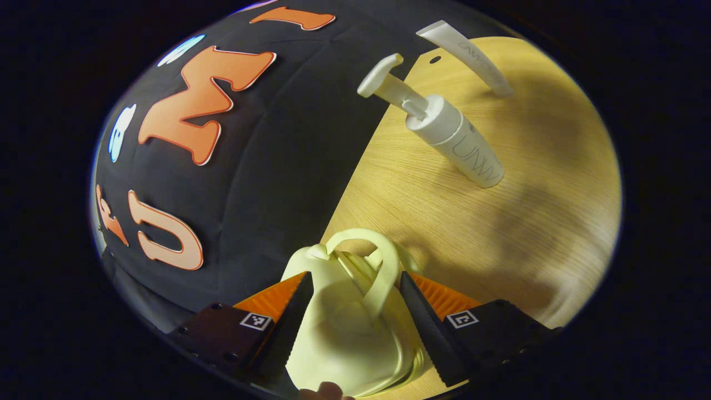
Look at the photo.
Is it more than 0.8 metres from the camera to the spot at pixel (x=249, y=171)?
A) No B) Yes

A

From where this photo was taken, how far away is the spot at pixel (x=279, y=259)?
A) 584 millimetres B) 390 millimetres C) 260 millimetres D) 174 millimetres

A

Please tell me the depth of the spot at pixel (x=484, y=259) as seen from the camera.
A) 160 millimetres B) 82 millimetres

A

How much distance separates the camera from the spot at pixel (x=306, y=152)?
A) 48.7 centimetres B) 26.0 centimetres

A

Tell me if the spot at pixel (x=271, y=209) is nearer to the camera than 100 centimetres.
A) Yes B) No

A

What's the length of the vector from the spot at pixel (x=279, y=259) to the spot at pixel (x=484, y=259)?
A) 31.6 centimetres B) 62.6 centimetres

B

